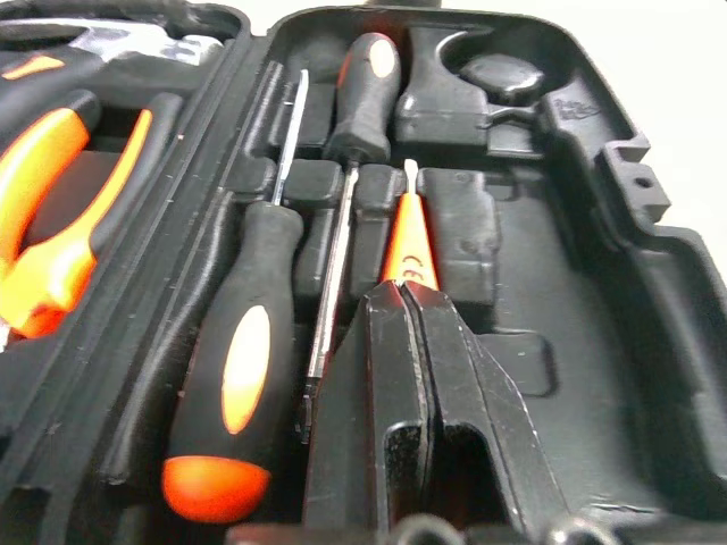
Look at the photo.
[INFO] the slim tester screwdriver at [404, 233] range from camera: 12.3 cm
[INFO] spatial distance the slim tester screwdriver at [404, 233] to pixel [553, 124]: 8.2 cm
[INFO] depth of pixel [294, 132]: 16.6 cm
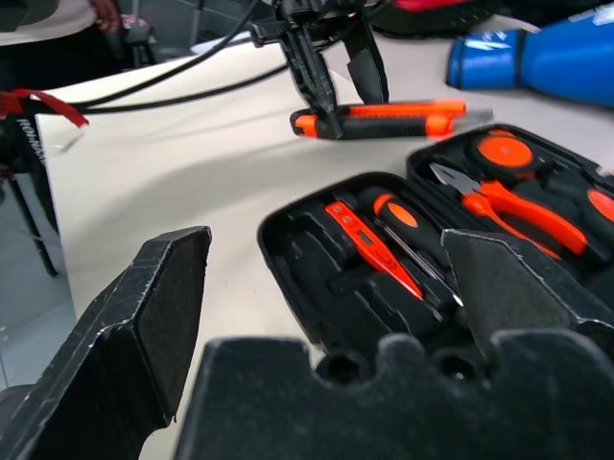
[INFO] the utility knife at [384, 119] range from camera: 22.7 cm
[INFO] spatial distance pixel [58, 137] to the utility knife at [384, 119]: 40.4 cm
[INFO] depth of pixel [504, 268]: 7.4 cm
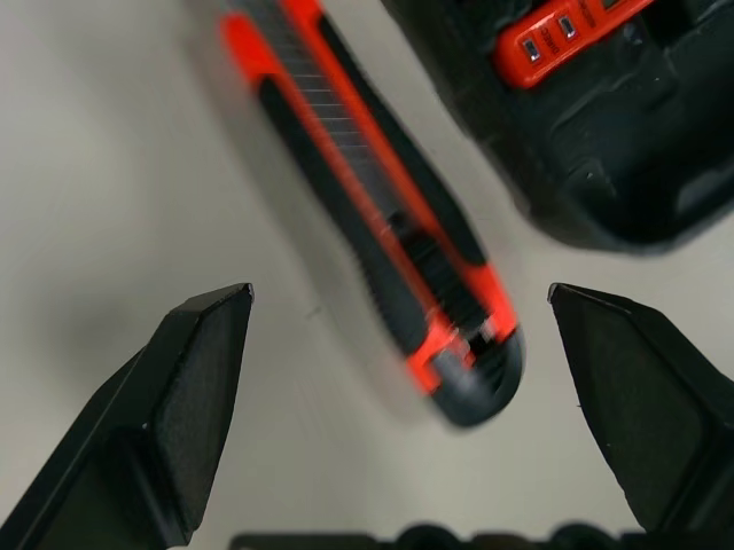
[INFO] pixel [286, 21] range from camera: 10.0 cm
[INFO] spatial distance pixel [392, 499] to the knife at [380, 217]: 7.7 cm
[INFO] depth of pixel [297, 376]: 11.3 cm
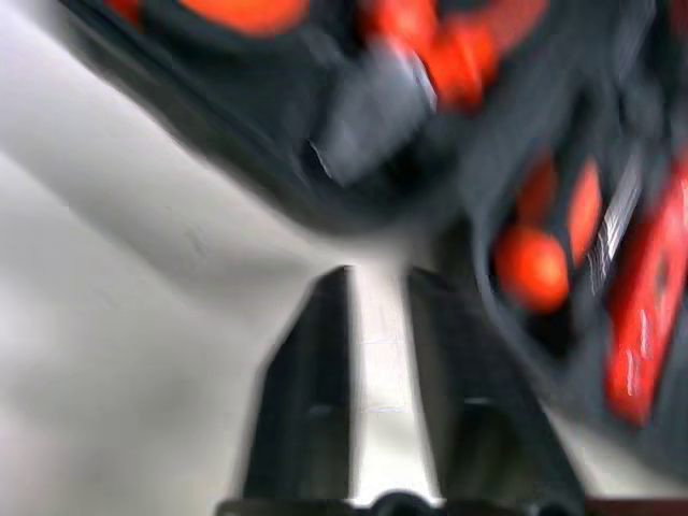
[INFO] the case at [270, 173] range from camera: 11.5 cm
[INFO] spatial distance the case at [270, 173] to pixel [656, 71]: 16.7 cm
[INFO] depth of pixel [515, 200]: 12.8 cm
